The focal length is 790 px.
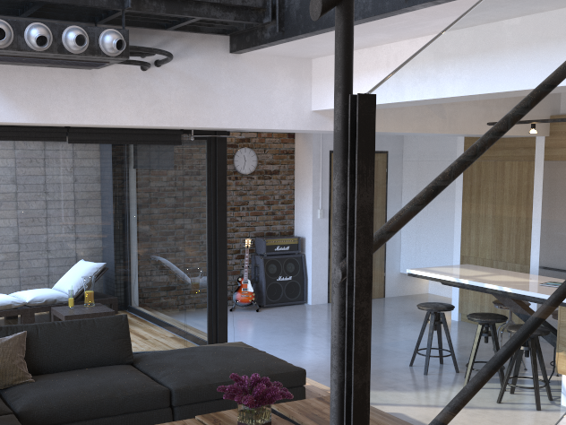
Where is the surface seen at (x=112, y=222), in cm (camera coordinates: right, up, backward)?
(-153, -9, -709)

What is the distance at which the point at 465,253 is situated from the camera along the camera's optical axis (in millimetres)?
1118

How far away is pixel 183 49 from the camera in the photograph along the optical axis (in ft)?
21.2

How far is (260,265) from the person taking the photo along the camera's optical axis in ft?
35.2

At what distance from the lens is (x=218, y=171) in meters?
7.23

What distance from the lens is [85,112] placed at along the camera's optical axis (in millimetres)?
6084

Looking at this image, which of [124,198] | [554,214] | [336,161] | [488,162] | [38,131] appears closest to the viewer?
[336,161]

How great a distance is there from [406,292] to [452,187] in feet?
0.52

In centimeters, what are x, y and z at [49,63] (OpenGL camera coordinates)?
(-165, 105, -568)

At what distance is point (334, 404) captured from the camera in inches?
42.1

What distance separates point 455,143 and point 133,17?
208 inches

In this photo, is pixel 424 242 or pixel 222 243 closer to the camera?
pixel 424 242

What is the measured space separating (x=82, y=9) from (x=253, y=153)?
5319 mm

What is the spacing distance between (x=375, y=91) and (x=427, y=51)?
0.10 metres

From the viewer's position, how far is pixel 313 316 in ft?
33.2

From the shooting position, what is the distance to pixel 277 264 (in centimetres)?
1083

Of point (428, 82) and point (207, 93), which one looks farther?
point (207, 93)

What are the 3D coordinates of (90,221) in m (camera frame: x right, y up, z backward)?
(-1.71, -0.08, -7.04)

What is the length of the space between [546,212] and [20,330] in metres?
4.64

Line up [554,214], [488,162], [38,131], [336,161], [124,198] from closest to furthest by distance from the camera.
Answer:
[336,161], [488,162], [554,214], [38,131], [124,198]

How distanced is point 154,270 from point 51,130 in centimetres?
159

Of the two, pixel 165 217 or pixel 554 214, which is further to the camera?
pixel 165 217

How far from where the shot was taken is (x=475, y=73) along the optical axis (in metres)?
1.10
